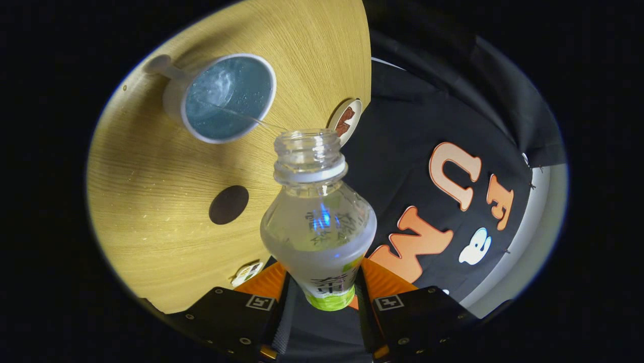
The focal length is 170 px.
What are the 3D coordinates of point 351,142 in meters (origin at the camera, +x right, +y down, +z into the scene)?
(0.132, -0.197, 0.713)

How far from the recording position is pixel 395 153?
666mm

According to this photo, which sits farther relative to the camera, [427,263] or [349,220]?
[427,263]

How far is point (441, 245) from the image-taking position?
21.17 inches

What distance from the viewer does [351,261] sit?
7.3 centimetres

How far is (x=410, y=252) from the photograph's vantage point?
563 mm

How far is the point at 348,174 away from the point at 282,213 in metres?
0.63

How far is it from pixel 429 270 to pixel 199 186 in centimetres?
86.8

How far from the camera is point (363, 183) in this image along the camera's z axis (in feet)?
2.19

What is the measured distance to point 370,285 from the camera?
86 millimetres

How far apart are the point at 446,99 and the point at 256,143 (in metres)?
1.05

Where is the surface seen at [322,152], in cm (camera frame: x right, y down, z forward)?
(0.0, -1.4, 6.9)

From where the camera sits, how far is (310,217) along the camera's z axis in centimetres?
7.3

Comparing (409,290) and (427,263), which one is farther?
(427,263)

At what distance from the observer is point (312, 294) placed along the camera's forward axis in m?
0.11

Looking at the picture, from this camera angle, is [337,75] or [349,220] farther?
[337,75]

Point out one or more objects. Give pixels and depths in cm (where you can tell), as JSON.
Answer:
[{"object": "white cup", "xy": [226, 97]}, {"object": "wooden table", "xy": [150, 201]}, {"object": "dark round coaster", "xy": [228, 204], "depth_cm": 31.0}]

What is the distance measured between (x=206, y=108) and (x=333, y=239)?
0.20 meters
